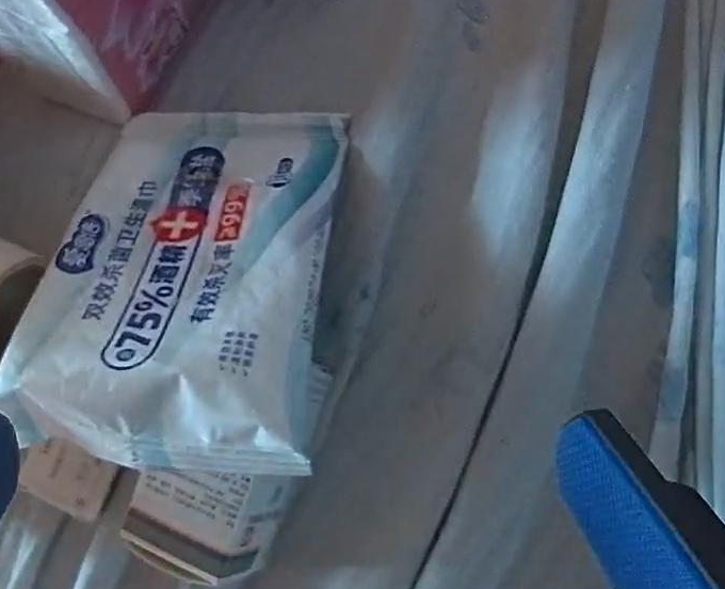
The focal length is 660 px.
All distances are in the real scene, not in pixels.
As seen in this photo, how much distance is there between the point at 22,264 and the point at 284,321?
0.077m

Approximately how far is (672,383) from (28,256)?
6.94 inches

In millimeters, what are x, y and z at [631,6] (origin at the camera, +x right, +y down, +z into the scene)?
(89, -89, 187)

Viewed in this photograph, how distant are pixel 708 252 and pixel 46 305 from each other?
174mm

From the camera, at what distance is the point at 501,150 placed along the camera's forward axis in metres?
0.185

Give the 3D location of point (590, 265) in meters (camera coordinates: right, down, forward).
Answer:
(0.063, -0.007, 0.174)

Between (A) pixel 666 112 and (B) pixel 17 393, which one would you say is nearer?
(B) pixel 17 393

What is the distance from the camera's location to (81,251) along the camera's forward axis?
0.493 feet

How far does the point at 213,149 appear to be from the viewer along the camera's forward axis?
6.97 inches

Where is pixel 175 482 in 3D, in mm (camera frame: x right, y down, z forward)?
(-44, 46, 150)

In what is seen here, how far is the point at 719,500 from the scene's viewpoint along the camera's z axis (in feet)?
0.486

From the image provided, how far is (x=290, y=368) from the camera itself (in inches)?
5.18

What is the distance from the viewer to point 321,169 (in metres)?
0.174

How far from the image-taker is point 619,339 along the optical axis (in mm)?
172

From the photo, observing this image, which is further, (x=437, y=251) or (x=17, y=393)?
(x=437, y=251)

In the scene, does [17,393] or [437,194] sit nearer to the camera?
[17,393]

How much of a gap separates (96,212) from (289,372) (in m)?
0.071

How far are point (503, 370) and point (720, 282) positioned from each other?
0.220 feet

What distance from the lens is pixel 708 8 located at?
0.618 ft

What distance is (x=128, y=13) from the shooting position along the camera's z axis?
0.154 metres

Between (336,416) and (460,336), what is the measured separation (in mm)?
39
